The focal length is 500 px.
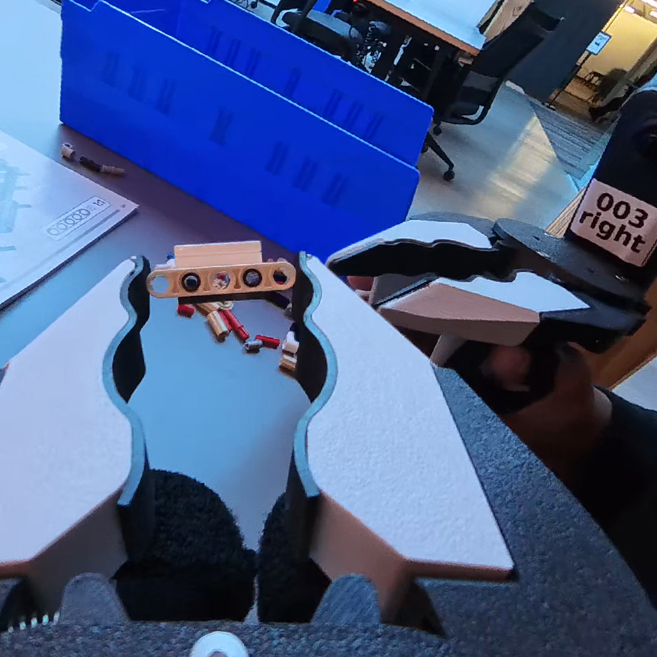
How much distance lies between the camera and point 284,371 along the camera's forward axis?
296 millimetres

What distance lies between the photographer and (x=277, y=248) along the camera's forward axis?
0.394 m

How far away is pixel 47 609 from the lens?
0.060 meters

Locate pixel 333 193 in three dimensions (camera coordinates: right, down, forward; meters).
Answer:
(0.000, -0.095, 0.360)

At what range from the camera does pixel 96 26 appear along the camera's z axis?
31.9 cm

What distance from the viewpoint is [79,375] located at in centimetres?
8.5

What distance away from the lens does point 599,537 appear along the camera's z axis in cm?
7.6

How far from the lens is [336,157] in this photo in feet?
1.123

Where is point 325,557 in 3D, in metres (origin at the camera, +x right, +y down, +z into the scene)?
(-0.001, 0.033, 0.076)

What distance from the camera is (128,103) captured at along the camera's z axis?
350mm

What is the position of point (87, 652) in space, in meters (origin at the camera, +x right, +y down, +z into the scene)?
(-0.024, 0.032, 0.048)

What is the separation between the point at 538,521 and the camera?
76 mm
